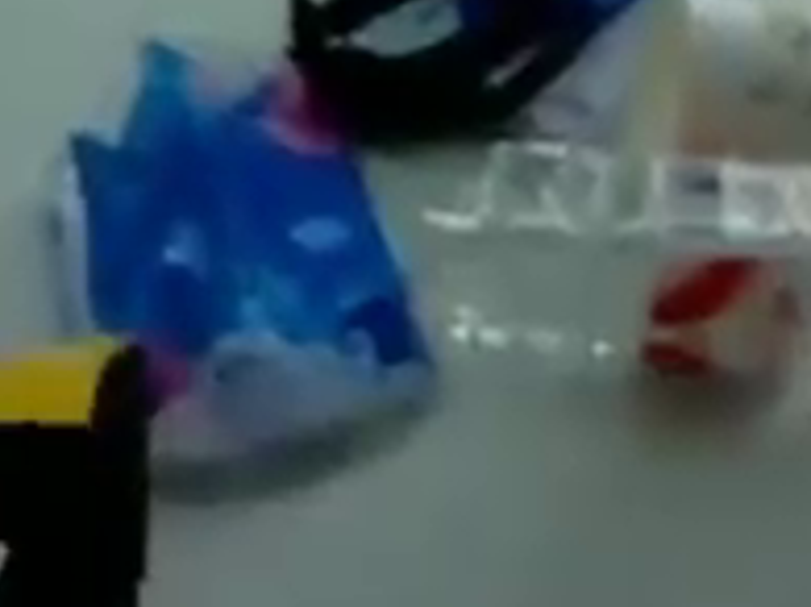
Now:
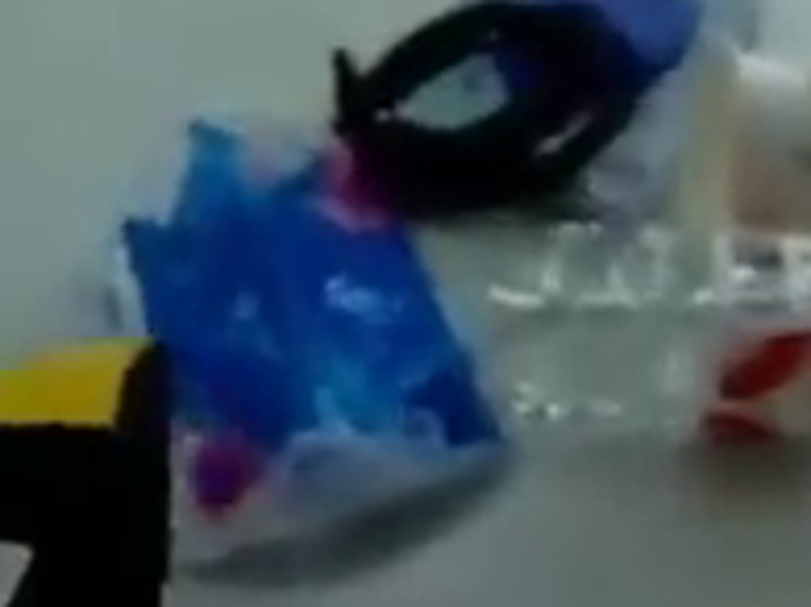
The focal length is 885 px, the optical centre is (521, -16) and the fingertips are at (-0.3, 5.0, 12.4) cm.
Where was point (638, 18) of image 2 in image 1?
out of view
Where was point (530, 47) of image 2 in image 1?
out of view
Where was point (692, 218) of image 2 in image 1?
[635, 145]
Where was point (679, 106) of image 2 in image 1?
[631, 42]
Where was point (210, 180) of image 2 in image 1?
[160, 102]
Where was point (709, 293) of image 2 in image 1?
[646, 218]
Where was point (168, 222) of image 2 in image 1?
[117, 143]
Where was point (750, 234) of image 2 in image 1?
[691, 161]
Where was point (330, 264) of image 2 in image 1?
[280, 191]
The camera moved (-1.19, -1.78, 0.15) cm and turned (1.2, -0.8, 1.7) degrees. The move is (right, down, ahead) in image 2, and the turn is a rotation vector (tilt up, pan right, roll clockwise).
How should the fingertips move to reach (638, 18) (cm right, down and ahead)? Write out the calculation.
Match in image 1: out of view, so can't triangulate
Depth ≈ 38.1 cm
Right of the camera = (x − centre x) × depth / focal length = (638 − 521) × 38.1 / 885 = 5.0 cm
Down from the camera = (y − centre y) × depth / focal length = (18 − (-16)) × 38.1 / 885 = 1.5 cm
From the fingertips = (right, down, depth) − fingertips = (5.0, 1.5, 38.1) − (-0.3, 5.0, 12.4) = (5.3, -3.5, 25.7) cm
Between the fingers? no
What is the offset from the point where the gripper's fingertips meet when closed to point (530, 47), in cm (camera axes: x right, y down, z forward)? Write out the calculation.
Match in image 1: out of view, so can't triangulate
Depth ≈ 35.8 cm
Right of the camera = (x − centre x) × depth / focal length = (530 − 521) × 35.8 / 885 = 0.4 cm
Down from the camera = (y − centre y) × depth / focal length = (47 − (-16)) × 35.8 / 885 = 2.5 cm
From the fingertips = (right, down, depth) − fingertips = (0.4, 2.5, 35.8) − (-0.3, 5.0, 12.4) = (0.7, -2.5, 23.4) cm
Between the fingers? no
